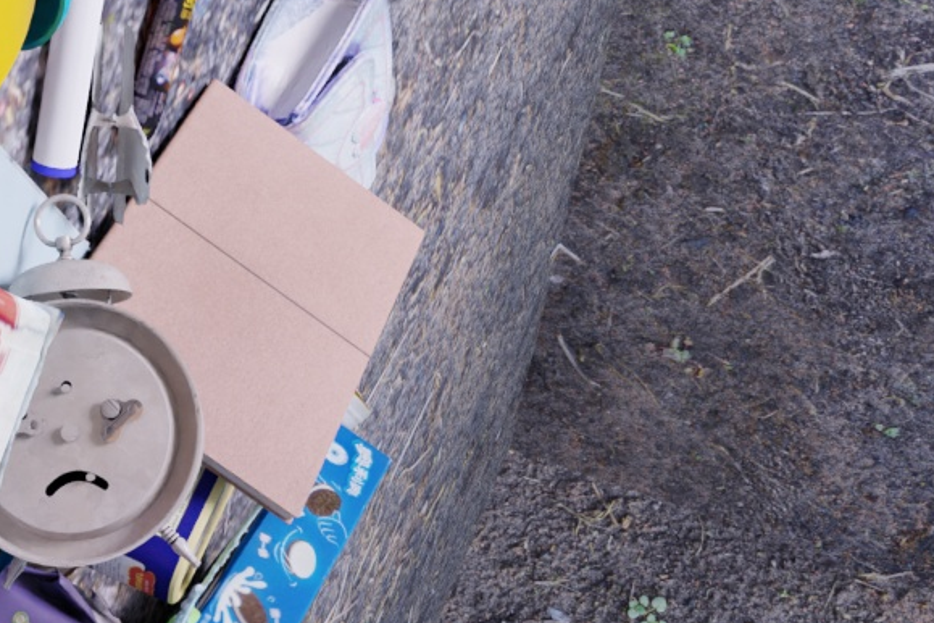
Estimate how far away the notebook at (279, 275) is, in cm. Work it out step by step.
Endpoints: (397, 210), (215, 471)
Physical size ≈ 15.5 cm
Size in the image = √((397 − 215)² + (471 − 210)²) = 318 px
Focal length ≈ 1480 px
Distance = focal length × physical size / size in the image = 1480 × 15.5 / 318 = 72.1 cm
